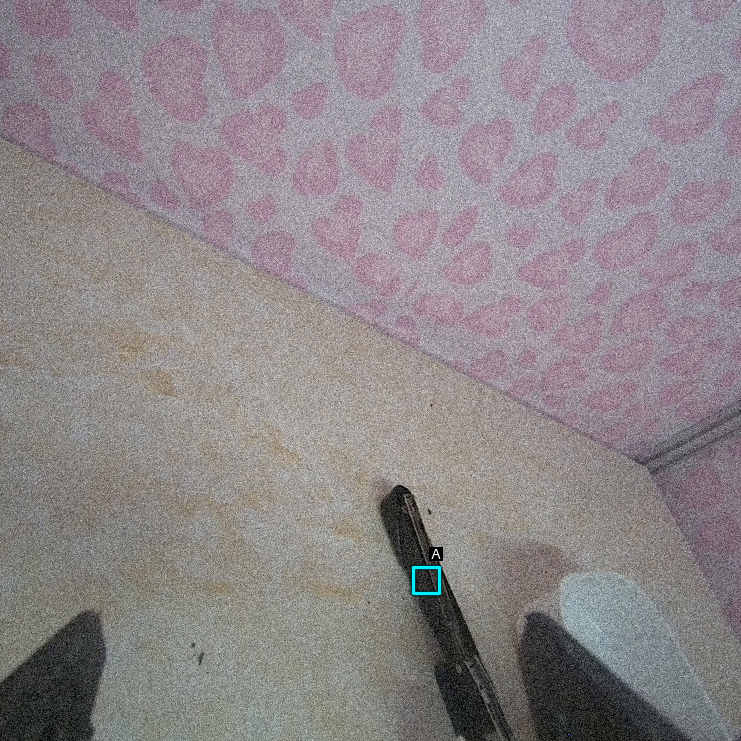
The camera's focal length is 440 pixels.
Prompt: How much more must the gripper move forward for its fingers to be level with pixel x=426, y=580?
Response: 0.202 m

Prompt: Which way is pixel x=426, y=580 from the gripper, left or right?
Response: right

